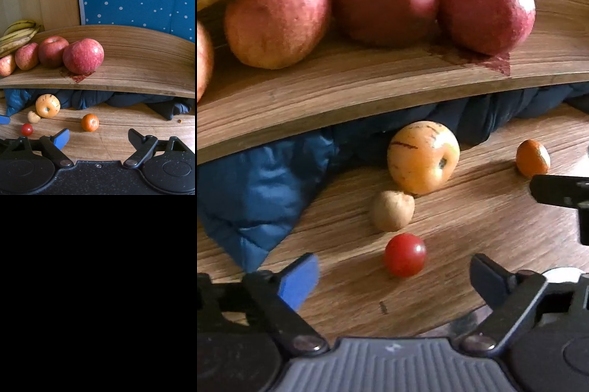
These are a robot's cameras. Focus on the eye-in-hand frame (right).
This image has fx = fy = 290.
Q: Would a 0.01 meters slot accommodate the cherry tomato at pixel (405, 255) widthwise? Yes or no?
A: no
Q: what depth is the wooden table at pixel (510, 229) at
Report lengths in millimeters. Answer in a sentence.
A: The camera is separated from the wooden table at pixel (510, 229) by 187 millimeters.
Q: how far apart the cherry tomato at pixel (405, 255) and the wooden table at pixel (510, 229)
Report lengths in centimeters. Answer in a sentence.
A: The cherry tomato at pixel (405, 255) and the wooden table at pixel (510, 229) are 8.0 centimeters apart.
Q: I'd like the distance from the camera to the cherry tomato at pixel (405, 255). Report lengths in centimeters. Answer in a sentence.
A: The cherry tomato at pixel (405, 255) has a depth from the camera of 15.5 centimeters.
